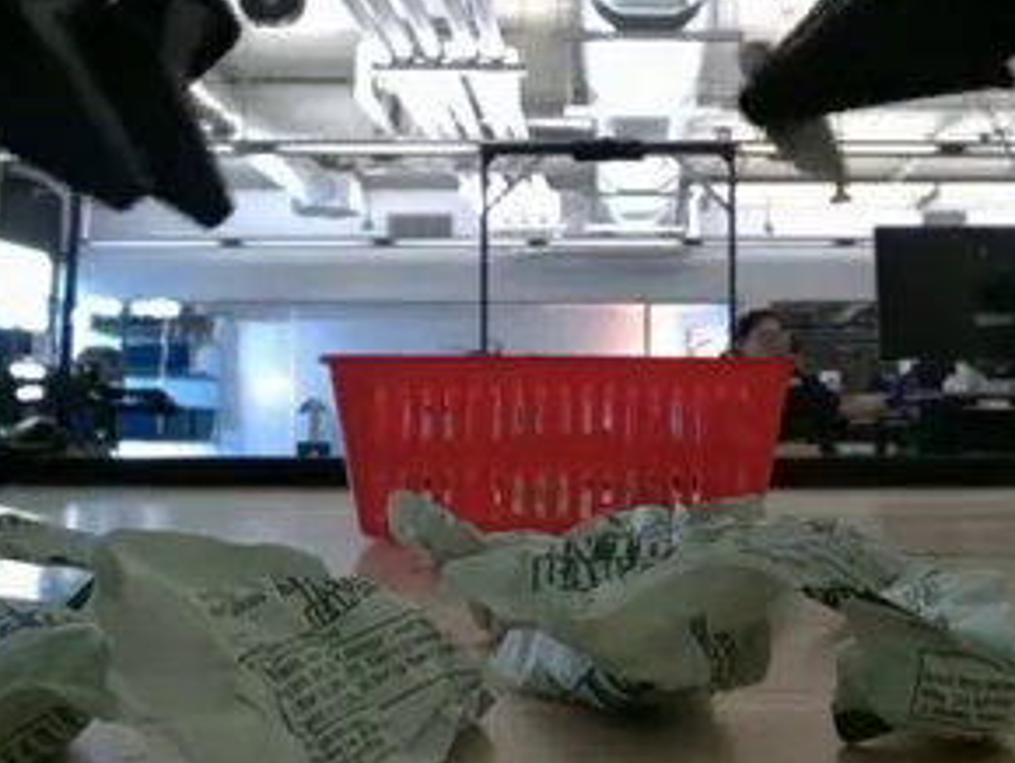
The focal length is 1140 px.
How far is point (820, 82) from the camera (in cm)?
33.9
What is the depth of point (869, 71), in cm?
33.4
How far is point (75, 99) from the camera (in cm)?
28.8
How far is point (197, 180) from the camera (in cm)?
33.7
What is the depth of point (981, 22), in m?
0.30
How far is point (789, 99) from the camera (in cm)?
34.4
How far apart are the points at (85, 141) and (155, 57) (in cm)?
6.8
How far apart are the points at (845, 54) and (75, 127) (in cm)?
20.9
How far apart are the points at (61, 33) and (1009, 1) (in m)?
0.25
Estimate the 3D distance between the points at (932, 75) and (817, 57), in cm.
3.3
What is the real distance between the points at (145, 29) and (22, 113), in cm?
7.2
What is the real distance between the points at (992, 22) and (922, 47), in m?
0.03
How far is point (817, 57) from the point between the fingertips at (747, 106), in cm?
2.9
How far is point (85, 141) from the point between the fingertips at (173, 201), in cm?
3.2
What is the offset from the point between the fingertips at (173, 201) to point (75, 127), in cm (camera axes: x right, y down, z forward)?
-1.4, -1.6, -2.7
